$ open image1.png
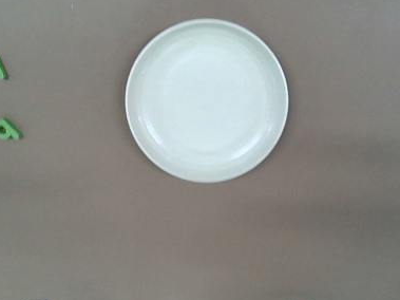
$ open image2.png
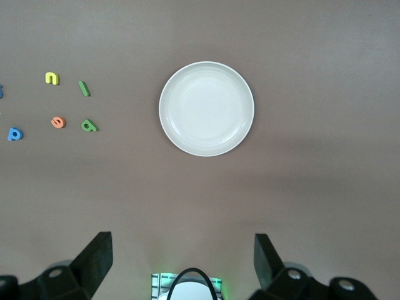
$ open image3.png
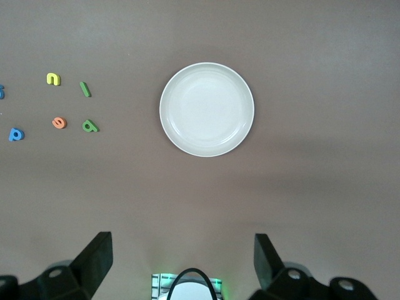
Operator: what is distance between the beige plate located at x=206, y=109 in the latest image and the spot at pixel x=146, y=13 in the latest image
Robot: 8.8 inches
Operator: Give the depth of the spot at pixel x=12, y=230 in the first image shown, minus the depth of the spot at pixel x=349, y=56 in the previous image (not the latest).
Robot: 3.8 inches
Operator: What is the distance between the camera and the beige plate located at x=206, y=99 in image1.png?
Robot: 20.3 inches
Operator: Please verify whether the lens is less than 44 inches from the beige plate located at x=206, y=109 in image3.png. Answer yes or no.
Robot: yes
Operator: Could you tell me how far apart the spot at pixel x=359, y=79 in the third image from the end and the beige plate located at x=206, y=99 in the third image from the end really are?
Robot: 7.5 inches
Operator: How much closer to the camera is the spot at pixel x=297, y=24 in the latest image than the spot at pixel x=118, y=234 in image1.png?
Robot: 3.9 inches
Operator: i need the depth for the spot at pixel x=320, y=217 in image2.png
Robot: 23.0 inches
